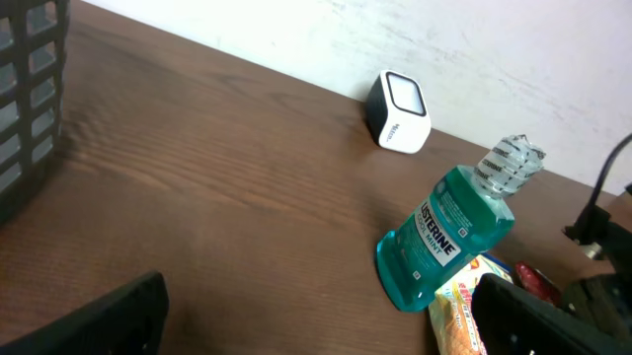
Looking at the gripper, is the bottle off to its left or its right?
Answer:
With respect to the fingers, the bottle is located on the right.
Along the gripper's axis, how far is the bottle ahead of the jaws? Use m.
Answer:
Only counting the approach direction, the bottle is forward of the fingertip plane by 0.134 m.
